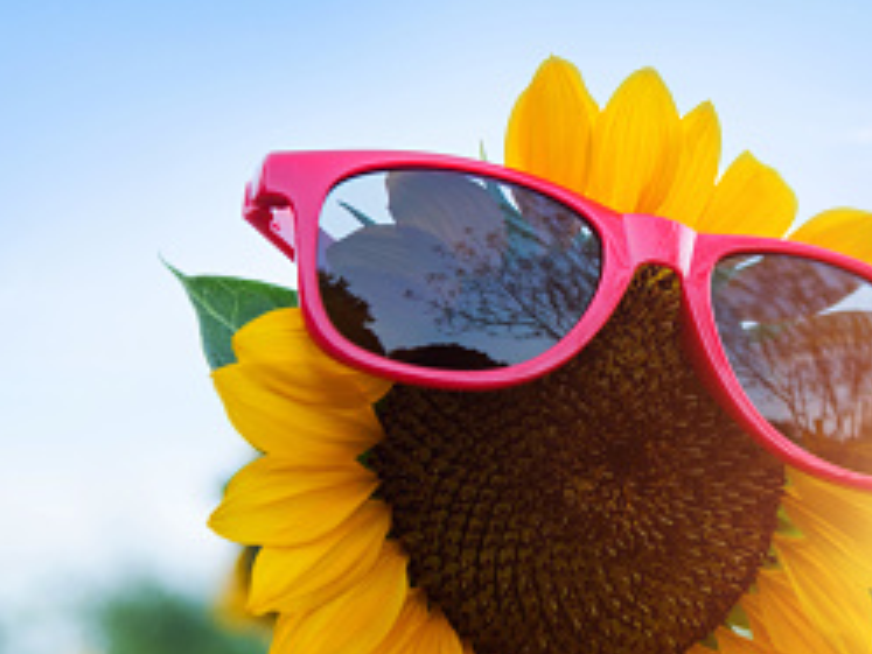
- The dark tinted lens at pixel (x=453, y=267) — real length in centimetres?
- 5.5 cm
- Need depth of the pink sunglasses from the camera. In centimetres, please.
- 42.6 cm
